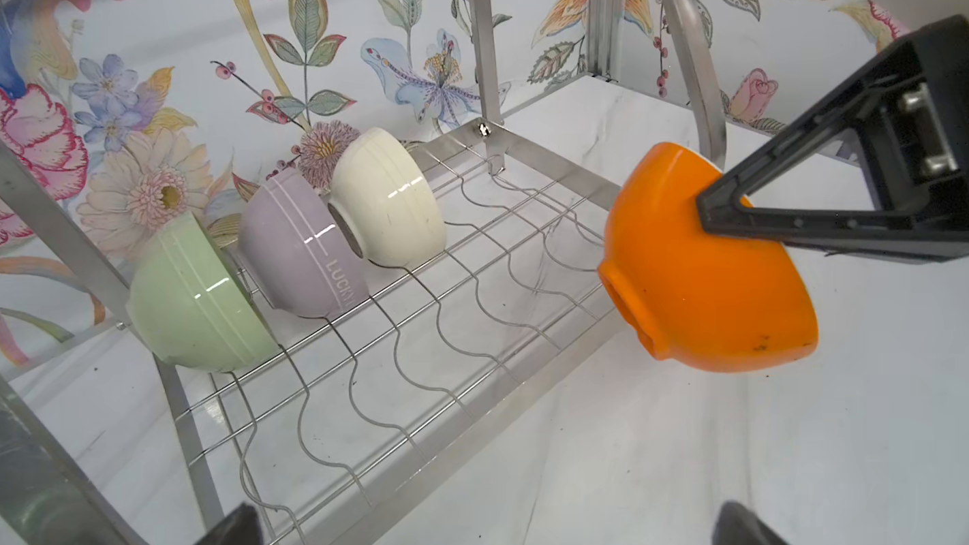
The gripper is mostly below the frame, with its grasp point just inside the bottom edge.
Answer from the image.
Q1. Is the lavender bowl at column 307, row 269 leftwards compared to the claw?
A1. yes

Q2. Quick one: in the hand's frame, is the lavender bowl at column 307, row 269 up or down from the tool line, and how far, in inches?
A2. down: 2.2 inches

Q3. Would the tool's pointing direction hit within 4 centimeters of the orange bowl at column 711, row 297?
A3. no

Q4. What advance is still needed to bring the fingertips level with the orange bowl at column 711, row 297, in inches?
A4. around 4.2 inches

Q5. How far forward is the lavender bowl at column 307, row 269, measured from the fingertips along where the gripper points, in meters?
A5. around 0.226 meters

